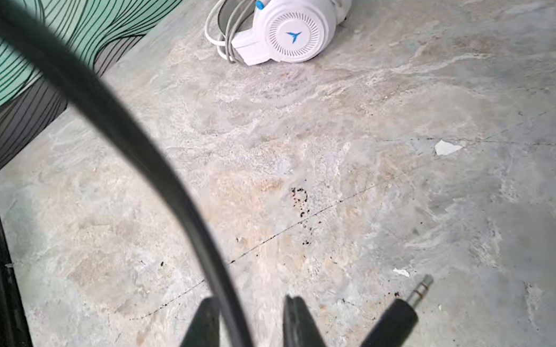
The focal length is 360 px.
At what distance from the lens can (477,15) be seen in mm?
394

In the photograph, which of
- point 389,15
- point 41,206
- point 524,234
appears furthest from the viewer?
point 41,206

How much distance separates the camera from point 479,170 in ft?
1.043

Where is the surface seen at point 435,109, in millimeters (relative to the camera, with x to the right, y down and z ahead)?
(152, -61, 358)

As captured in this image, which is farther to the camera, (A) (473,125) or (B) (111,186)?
(B) (111,186)

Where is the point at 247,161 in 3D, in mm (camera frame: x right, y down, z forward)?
(-35, -14, 408)

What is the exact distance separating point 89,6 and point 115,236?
0.433 metres

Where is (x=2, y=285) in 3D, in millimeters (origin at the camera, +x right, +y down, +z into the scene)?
(-343, 129, 445)

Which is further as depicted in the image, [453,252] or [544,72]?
[544,72]

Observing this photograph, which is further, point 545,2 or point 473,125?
point 545,2

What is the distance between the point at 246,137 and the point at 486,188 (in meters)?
0.240

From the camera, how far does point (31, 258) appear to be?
454 mm

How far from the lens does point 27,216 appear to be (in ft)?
1.627

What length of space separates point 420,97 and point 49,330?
45.0 cm

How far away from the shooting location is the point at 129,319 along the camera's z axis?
1.194 ft

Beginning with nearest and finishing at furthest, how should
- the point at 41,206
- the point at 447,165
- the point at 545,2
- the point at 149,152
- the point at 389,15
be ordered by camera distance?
the point at 149,152 → the point at 447,165 → the point at 545,2 → the point at 389,15 → the point at 41,206

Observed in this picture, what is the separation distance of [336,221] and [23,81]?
0.602 metres

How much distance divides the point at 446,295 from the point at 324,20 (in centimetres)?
27.5

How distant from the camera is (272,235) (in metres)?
0.354

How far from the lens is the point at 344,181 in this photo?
0.355 meters

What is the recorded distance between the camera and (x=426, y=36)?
40.6 centimetres

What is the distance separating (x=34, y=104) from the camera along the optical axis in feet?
2.043

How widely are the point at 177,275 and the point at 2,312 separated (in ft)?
0.760
